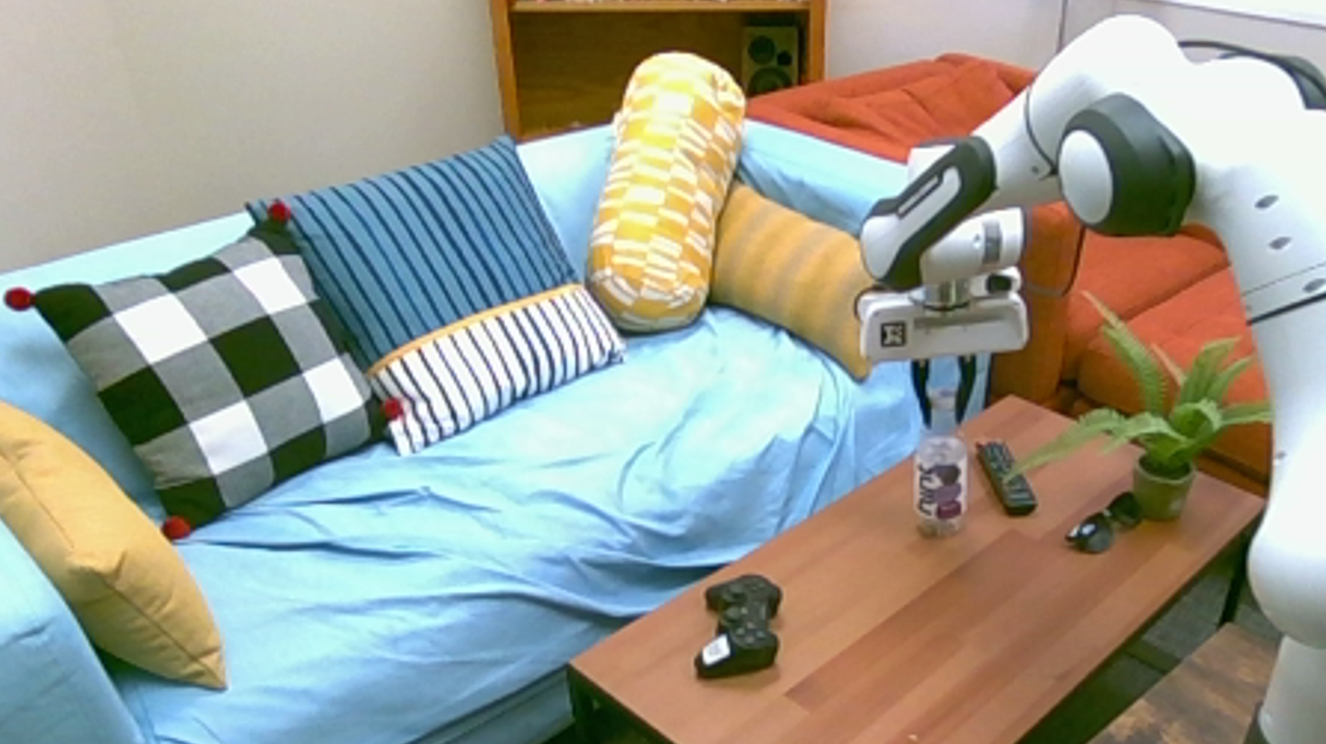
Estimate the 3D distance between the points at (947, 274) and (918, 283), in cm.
3.4
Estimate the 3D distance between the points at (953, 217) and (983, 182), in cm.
5.6
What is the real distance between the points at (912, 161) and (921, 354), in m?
0.228
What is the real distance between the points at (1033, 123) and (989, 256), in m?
0.232
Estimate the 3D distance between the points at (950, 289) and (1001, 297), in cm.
6.8
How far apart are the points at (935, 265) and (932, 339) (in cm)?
19.7
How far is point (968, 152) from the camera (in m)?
1.056
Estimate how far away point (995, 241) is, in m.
1.219
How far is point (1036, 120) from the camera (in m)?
0.999
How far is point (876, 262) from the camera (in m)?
1.220
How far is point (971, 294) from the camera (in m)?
1.347
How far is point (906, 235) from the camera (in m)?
1.171
